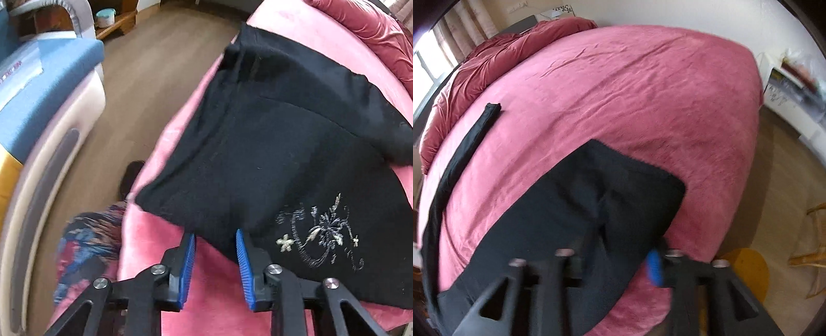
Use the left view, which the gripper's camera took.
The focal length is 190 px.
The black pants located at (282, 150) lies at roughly 15.9 cm from the camera.
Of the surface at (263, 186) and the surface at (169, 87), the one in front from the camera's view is the surface at (263, 186).
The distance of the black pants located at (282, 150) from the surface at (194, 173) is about 8.0 cm.
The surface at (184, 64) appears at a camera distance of 85.9 cm.
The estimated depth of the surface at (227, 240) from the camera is 13.1 cm.
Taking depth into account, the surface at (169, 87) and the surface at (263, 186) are 77.1 cm apart.
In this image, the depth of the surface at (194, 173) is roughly 15.1 cm.
